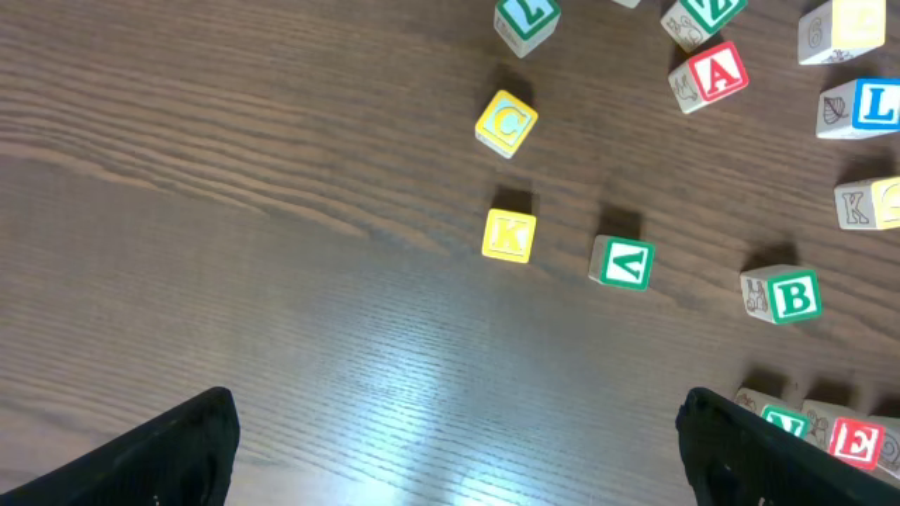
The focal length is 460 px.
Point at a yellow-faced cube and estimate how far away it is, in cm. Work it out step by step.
Pixel: (504, 125)
Opposite edges: (489, 147), (520, 101)
Size in the image = √((520 − 489)² + (147 − 101)²) = 55 px
True size ≈ 3.3 cm
Distance = focal length × true size / size in the image = 460 × 3.3 / 55 = 27.6 cm
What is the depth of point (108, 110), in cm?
32.9
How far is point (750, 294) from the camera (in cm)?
30.4
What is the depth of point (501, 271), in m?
0.321
